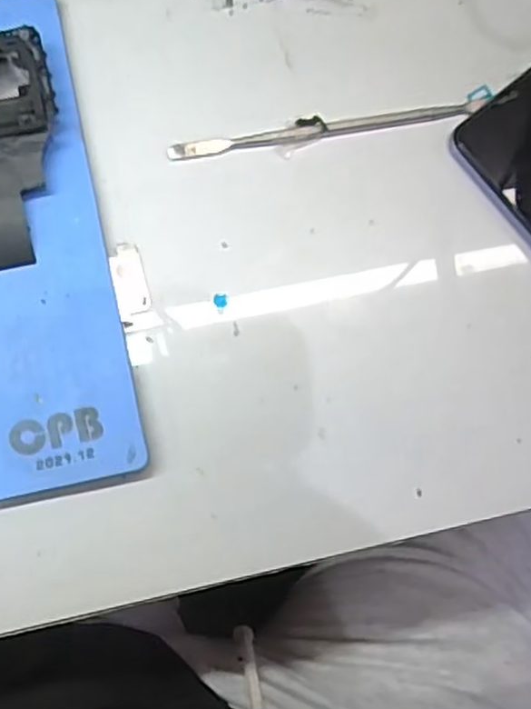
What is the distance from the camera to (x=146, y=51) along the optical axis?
0.335 m

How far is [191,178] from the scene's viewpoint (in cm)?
32.4

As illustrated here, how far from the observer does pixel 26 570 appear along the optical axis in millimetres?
281

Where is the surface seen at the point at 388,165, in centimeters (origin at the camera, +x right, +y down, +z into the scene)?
(5.8, -8.8, 33.7)

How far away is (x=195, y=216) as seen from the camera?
322mm

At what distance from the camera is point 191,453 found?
301 millimetres

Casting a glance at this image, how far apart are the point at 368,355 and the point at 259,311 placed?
5.3 centimetres

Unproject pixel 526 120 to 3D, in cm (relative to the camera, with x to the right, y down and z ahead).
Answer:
(12.3, -11.0, 34.0)

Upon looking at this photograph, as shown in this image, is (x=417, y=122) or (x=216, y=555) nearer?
(x=216, y=555)

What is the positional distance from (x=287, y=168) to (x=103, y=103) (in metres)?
0.089

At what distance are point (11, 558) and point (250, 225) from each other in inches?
7.01

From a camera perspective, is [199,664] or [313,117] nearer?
[313,117]

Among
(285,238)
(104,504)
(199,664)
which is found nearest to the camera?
(104,504)

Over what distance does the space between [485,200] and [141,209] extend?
0.159 meters

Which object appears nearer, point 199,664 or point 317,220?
point 317,220

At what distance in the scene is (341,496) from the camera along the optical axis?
30.2 cm

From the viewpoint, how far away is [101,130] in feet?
1.055

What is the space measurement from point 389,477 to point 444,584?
0.701 ft

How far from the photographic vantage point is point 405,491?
30.6 centimetres

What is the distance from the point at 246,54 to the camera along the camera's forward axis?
1.120ft

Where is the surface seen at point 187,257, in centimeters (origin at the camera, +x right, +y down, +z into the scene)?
(-3.5, -4.3, 31.7)

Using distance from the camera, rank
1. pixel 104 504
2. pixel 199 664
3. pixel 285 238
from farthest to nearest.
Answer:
pixel 199 664 > pixel 285 238 > pixel 104 504

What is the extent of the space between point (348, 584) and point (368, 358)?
24.4 cm
